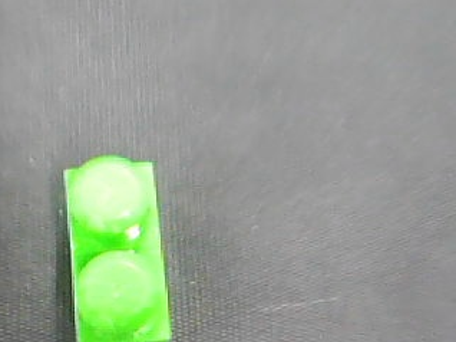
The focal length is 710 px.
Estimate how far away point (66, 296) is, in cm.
27.1
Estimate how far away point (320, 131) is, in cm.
29.3
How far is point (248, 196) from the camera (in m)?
0.283
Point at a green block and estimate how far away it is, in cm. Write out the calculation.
Pixel: (112, 207)
Opposite edges: (70, 258), (160, 249)
Span in pixels = sqrt((160 - 70)^2 + (258 - 249)^2) = 90 px
Real span: about 3.1 cm
Depth = focal length * real span / span in pixels = 710 * 3.1 / 90 = 24.5 cm
